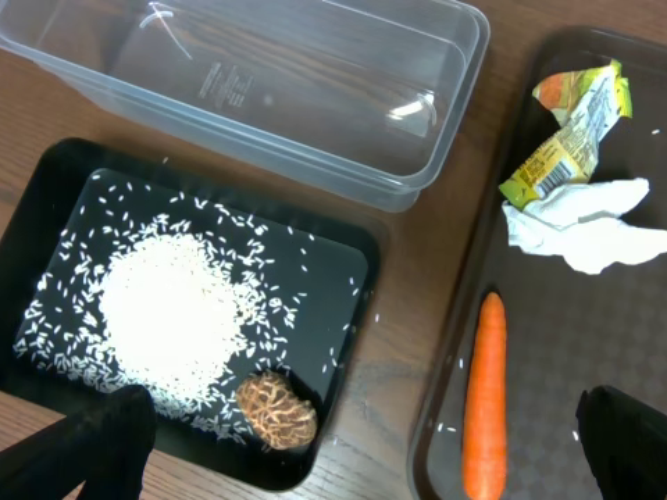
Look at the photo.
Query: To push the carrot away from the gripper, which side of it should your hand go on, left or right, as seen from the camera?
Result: left
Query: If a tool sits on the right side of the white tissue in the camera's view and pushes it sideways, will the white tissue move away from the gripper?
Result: no
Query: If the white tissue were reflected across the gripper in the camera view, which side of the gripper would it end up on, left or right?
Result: left
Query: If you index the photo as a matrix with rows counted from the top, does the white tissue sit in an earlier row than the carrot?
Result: yes
